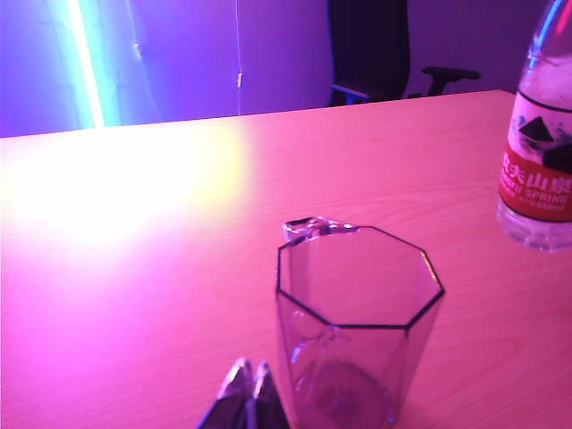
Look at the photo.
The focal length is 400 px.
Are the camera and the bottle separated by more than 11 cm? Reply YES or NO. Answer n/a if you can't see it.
YES
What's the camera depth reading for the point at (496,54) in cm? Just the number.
236.8
